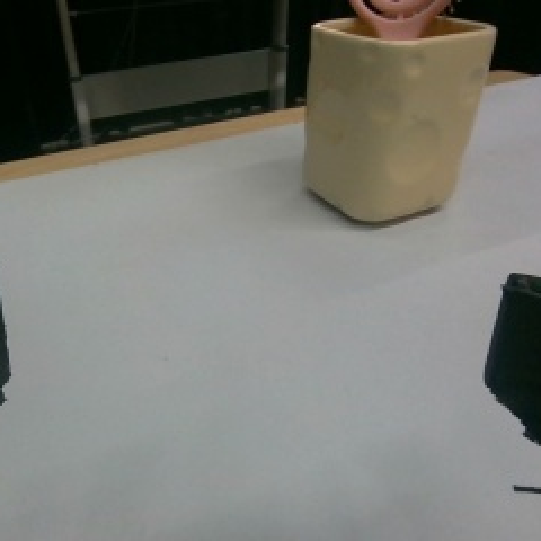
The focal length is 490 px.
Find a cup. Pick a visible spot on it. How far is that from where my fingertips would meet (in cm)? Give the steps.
Where the fingertips would meet: at (242, 303), depth ≈ 11.4 cm
Cup: at (391, 120), depth ≈ 27.0 cm
Ahead = object depth - fingertip depth = 27.0 - 11.4 = 15.6 cm
Right of the fingertips ≈ 9.6 cm
Down from the fingertips ≈ -9.1 cm
Total distance = sqrt(ahead^2 + right^2 + down^2) = sqrt(15.6^2 + 9.6^2 + (-9.1)^2) = 20.5 cm
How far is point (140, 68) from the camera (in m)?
1.67
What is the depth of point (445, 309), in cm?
24.7
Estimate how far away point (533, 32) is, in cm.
98.3
